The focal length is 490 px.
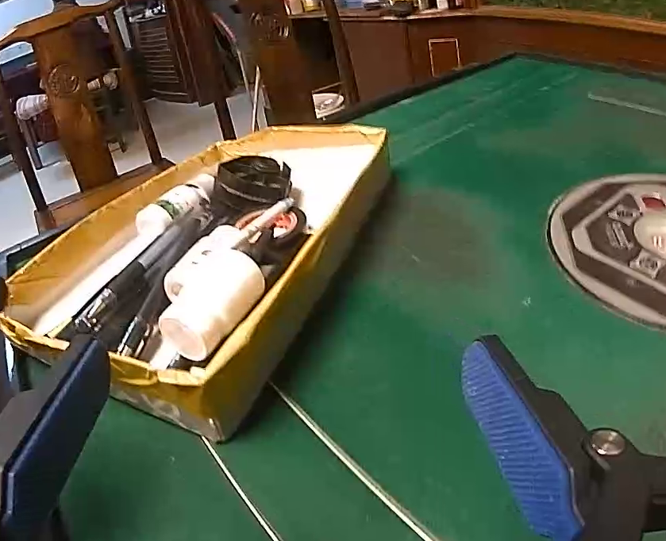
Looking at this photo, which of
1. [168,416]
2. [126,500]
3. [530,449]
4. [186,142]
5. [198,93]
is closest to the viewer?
[530,449]

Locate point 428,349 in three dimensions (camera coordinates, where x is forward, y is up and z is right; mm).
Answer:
(256, -43, 51)

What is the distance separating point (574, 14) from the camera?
1.126m

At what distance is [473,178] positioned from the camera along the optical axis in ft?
1.323

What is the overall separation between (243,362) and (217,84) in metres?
1.061

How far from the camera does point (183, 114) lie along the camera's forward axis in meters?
3.671

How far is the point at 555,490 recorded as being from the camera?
0.077 metres

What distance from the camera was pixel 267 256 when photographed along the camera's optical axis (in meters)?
0.328

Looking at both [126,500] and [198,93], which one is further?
[198,93]

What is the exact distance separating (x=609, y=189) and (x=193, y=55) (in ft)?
12.839

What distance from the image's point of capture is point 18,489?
0.068 metres

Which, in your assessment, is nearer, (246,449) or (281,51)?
(246,449)

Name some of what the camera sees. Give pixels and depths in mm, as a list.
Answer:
- green table (647, 424): 185 mm

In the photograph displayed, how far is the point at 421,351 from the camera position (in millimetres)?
257

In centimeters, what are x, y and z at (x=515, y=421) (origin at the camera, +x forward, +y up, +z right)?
(9.6, -3.3, 3.9)

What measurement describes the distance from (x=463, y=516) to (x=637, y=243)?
0.227 metres

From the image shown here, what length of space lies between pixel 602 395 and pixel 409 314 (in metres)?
0.120

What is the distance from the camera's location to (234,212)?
39.3cm
